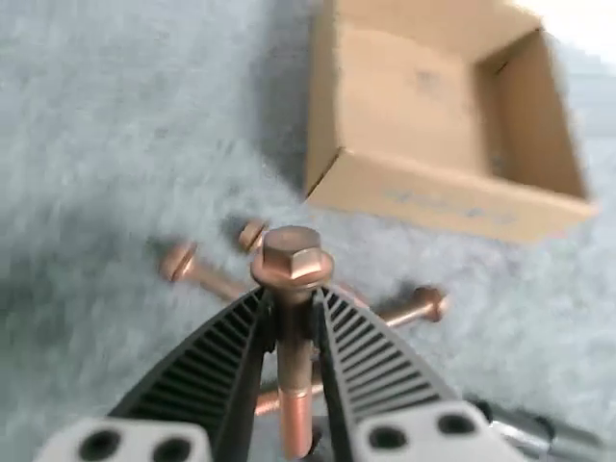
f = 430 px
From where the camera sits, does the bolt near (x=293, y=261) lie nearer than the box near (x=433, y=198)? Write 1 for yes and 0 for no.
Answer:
1
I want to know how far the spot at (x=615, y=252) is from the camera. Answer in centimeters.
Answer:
31.8 cm.
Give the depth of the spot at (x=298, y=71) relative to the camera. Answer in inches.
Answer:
Roughly 11.0 in.
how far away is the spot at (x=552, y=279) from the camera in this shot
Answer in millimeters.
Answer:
Roughly 284 mm from the viewpoint.
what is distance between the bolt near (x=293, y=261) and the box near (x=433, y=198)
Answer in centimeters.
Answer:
Looks like 13.7 cm.
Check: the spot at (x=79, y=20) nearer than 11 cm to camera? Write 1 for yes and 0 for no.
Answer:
0
